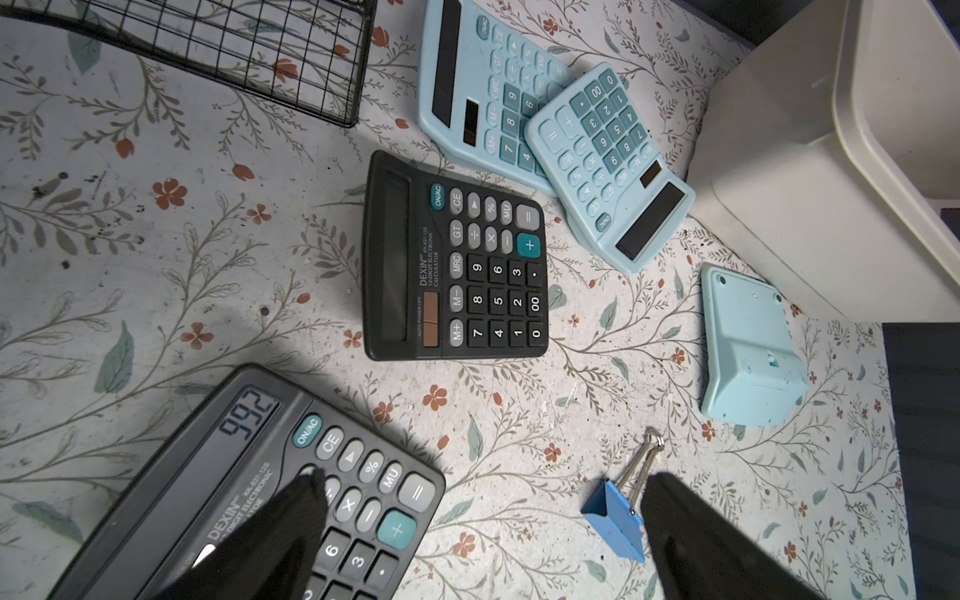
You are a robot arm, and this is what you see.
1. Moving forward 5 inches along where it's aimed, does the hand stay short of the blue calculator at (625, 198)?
yep
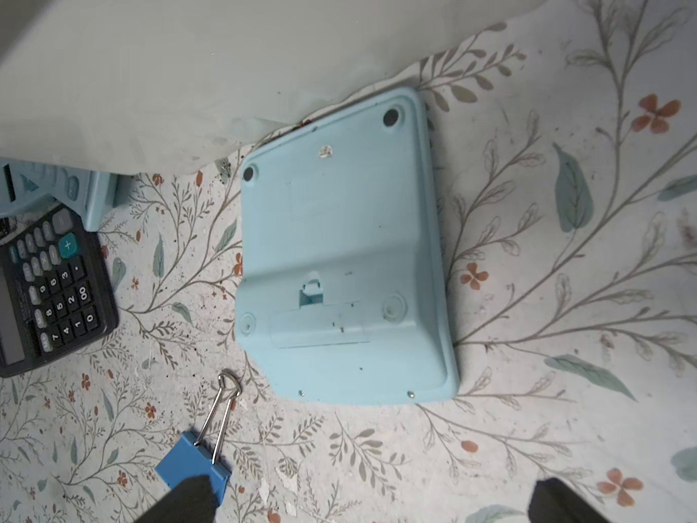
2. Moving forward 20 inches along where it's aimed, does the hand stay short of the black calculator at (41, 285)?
nope
